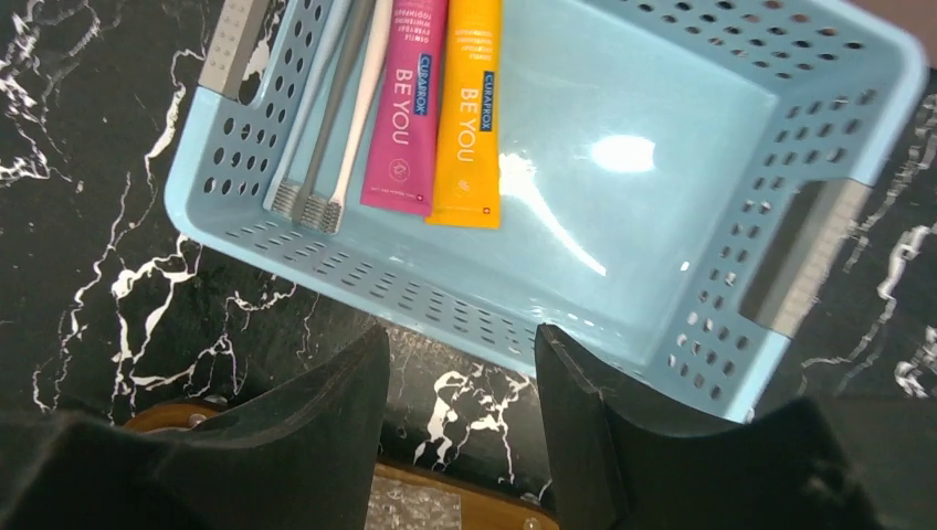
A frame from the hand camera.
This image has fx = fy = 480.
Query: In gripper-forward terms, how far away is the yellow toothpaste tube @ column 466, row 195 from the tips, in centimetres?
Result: 13.8
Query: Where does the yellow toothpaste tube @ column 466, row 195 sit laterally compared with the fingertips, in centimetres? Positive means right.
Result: 0.2
